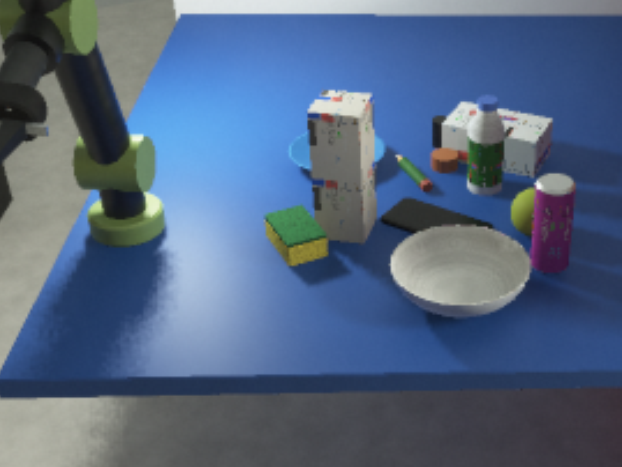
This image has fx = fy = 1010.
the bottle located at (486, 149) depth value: 4.9 ft
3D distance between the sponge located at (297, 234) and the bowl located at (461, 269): 0.8 ft
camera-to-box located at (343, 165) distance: 4.5 ft
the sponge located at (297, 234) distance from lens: 4.6 ft
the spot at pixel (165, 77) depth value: 6.4 ft
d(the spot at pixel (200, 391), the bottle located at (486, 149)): 1.8 ft
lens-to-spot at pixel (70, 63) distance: 4.2 ft
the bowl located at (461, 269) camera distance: 4.5 ft
